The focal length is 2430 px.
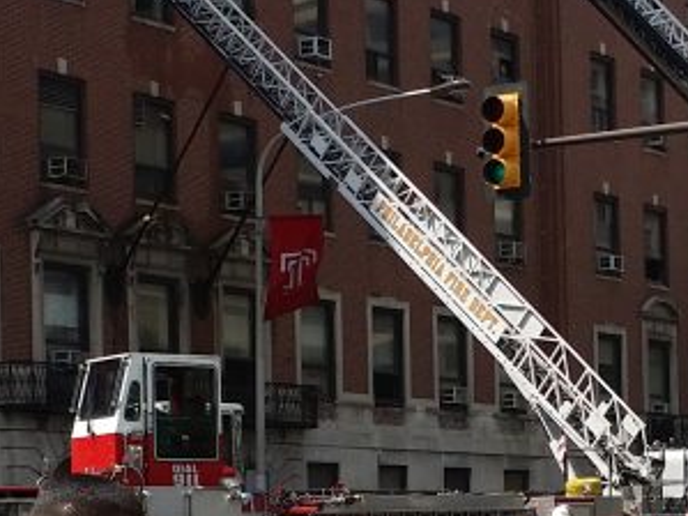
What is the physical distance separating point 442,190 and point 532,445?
6080mm

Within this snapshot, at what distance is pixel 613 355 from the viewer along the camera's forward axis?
183 feet

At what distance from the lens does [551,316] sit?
53497 mm

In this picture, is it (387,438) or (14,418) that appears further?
(387,438)

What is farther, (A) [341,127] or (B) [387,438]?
(B) [387,438]

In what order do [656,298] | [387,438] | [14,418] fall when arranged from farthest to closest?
[656,298] → [387,438] → [14,418]

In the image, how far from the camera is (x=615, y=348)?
55865mm

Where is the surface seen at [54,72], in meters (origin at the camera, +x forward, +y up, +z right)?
(41.58, 3.16, -4.93)

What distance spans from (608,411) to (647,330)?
65.7 feet

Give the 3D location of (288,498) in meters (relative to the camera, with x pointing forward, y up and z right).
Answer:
(30.61, -3.02, -0.69)

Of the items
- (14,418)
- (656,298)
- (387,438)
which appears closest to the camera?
(14,418)

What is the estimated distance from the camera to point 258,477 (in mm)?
34437

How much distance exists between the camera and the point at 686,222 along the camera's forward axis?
59006mm

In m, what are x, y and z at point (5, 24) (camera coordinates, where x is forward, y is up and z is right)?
(40.63, 3.89, -5.62)

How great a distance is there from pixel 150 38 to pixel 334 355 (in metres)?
7.62

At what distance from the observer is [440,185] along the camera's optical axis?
50.8m

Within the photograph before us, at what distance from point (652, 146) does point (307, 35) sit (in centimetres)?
1376

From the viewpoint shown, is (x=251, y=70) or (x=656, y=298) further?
(x=656, y=298)

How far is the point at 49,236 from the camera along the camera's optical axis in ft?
134

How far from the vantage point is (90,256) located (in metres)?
41.9

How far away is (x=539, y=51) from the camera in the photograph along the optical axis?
179 ft

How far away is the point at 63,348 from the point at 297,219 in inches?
185

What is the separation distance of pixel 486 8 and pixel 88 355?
15.2 metres
